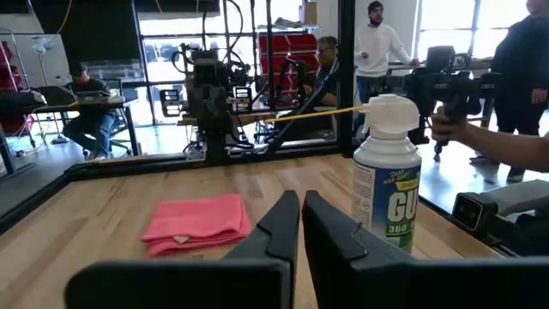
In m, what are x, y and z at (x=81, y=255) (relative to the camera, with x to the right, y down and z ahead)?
(-0.264, 0.133, 0.371)

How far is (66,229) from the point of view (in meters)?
0.434

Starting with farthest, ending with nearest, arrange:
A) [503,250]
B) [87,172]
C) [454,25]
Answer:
[454,25], [87,172], [503,250]

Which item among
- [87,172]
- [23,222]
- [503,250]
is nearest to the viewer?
[503,250]

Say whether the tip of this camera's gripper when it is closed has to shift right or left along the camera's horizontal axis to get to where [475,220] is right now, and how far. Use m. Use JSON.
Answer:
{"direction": "right", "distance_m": 0.270}

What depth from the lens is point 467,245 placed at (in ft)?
1.180

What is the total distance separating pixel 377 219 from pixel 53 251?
1.406 ft

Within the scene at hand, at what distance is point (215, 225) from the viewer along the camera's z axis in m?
0.424

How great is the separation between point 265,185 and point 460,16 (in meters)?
4.177

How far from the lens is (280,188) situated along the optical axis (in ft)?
1.807

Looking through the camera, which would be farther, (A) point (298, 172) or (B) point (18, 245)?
(A) point (298, 172)

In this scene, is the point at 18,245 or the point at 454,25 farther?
the point at 454,25

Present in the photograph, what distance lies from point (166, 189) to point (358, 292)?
1.903ft

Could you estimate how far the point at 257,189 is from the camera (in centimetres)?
55.1

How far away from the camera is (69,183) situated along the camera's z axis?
2.096ft

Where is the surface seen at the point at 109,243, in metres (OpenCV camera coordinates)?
(-0.238, 0.122, 0.391)

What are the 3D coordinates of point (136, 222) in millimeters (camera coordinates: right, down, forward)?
(-226, 106, 446)

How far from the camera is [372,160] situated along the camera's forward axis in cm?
25.9

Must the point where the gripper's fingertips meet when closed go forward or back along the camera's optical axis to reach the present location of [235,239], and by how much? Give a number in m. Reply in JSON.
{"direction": "forward", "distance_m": 0.280}

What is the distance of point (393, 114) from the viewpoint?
0.248m

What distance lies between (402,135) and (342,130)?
51.4 centimetres

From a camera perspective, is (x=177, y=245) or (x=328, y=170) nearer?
(x=177, y=245)

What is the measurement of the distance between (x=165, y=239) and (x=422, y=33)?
4188mm

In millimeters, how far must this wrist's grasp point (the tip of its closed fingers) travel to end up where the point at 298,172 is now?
519

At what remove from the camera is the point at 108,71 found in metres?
3.072

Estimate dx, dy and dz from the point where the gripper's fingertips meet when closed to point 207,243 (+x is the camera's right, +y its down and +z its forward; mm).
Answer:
(-105, 99, 271)

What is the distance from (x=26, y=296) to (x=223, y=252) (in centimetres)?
21.9
